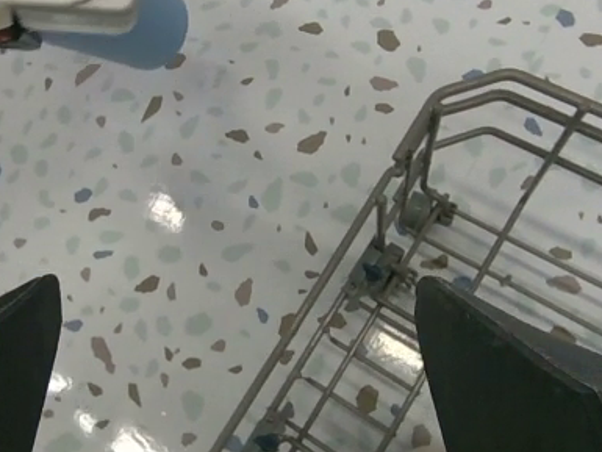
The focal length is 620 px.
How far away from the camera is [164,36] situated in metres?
0.403

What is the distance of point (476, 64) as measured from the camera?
18.54 inches

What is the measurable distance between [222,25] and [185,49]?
0.037m

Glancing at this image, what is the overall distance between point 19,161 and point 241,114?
0.636 feet

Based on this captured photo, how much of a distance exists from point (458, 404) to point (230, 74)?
0.414m

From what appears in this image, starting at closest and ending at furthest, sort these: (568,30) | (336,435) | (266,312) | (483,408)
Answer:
(483,408)
(336,435)
(266,312)
(568,30)

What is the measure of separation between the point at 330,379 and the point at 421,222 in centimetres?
12.1

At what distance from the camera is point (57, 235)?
1.559ft

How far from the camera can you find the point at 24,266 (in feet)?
1.546

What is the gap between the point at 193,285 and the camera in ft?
1.478

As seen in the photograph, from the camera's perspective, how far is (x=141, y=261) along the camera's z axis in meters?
0.461

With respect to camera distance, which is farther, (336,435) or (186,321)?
(186,321)

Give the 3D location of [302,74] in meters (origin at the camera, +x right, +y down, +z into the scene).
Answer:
(0.000, -0.120, 0.487)

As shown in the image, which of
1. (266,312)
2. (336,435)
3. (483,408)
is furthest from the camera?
(266,312)

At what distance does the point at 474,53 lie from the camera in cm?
47.3

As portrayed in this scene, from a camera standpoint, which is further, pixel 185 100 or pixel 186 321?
pixel 185 100

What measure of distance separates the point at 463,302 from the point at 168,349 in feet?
1.144

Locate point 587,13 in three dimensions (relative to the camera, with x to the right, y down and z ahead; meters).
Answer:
(0.211, -0.157, 0.471)

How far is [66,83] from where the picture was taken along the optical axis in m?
0.514

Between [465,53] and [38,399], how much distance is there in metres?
0.424

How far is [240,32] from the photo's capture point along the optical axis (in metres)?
0.506

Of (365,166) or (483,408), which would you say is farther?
(365,166)

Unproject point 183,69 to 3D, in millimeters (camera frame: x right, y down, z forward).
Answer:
(-98, -130, 502)
